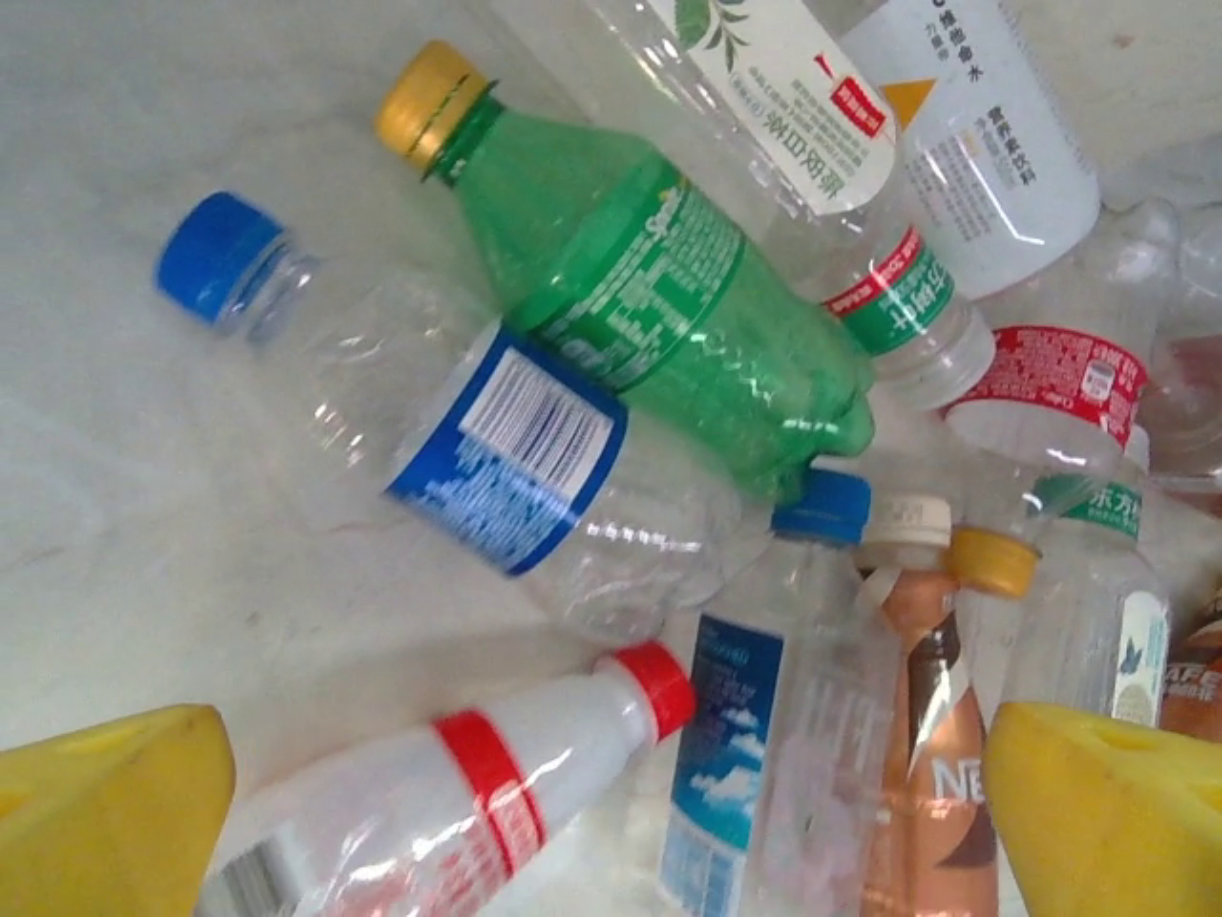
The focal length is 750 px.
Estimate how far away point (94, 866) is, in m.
0.07
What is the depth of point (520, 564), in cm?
19.0
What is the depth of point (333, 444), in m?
0.21
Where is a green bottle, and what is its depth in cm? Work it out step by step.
Pixel: (650, 308)
Edge pixels: (385, 99), (872, 436)
Size in pixels = √((872 - 385)² + (436 - 99)²) = 592 px
True size ≈ 16.0 cm
Distance from the camera = focal length · true size / size in pixels = 750 · 16.0 / 592 = 20.3 cm
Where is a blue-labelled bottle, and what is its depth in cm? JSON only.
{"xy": [506, 449], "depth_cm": 17.6}
